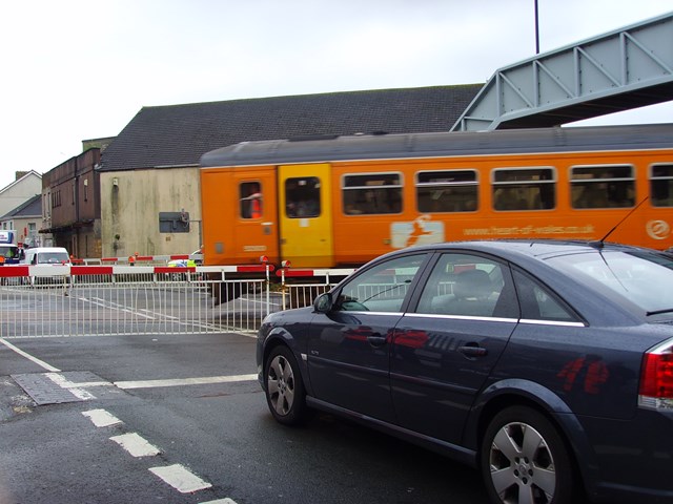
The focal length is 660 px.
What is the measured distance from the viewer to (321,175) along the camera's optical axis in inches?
551

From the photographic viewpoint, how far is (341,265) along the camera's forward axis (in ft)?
46.3

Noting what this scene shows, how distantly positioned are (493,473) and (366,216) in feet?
34.3

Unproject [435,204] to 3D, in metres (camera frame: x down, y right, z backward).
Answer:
(-1.00, 2.07, -13.69)

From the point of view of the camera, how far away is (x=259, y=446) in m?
4.98

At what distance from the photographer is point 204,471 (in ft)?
14.4

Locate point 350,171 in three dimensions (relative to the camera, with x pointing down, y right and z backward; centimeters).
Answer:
(-170, 30, -1391)

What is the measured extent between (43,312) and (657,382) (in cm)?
1199

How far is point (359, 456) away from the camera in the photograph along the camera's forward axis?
479 centimetres

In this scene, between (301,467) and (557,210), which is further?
(557,210)

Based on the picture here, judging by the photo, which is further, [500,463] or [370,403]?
[370,403]

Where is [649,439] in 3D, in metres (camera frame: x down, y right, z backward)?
(0.85, 1.41, -2.96)

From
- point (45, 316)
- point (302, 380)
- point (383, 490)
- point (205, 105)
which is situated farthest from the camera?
point (205, 105)

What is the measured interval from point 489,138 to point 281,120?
33919 mm

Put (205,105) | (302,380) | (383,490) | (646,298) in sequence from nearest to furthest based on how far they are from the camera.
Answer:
(646,298) < (383,490) < (302,380) < (205,105)

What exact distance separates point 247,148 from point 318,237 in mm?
2567

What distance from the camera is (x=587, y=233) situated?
527 inches

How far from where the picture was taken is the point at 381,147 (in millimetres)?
13812

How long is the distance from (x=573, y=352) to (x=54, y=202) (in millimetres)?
60245

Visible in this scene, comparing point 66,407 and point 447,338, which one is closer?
point 447,338

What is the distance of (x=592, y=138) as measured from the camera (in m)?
13.2

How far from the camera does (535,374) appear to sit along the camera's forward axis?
11.2 feet

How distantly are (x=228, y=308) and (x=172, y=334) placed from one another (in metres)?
3.00
